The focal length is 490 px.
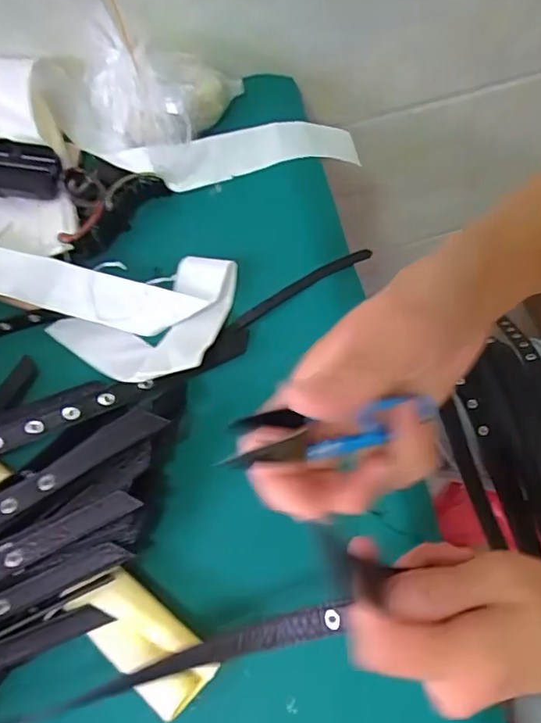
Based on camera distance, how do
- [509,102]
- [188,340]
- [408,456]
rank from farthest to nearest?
1. [509,102]
2. [188,340]
3. [408,456]

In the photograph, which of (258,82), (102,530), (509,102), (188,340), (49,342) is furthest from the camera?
(509,102)

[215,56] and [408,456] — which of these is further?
[215,56]

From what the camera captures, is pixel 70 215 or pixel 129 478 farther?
pixel 70 215

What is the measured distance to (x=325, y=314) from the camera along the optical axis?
1.561 ft

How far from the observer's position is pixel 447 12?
0.637 m

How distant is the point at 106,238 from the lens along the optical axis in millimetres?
544

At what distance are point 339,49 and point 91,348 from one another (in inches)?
18.58

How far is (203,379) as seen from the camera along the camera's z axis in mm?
453

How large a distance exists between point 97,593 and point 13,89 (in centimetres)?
47.7

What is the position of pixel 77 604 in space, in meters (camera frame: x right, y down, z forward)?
(-0.133, 0.182, 0.387)

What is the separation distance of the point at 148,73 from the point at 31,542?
43.2 centimetres

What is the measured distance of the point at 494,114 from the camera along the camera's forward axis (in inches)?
27.93

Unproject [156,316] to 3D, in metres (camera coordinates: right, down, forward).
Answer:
(-0.090, -0.035, 0.478)

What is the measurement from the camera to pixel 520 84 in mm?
675

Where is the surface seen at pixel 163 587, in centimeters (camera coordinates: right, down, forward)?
(-7.5, 17.9, 39.5)

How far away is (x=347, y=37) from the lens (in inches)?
24.63

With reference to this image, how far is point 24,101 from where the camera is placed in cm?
56.5

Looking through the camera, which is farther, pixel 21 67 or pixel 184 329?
pixel 21 67

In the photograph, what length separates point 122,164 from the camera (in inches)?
21.75

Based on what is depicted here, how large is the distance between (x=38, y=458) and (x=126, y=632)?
0.518 ft

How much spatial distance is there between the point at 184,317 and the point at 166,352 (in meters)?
0.043

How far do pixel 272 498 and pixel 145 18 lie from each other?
2.063 feet
